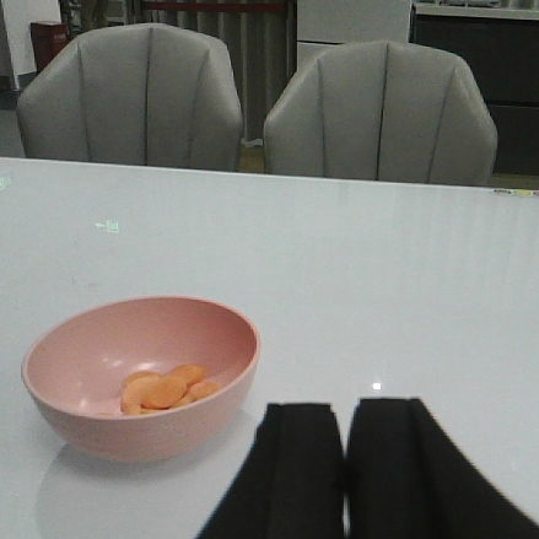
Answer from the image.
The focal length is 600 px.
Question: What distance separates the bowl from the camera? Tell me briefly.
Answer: Around 36.9 cm.

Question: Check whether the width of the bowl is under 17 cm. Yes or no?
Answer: yes

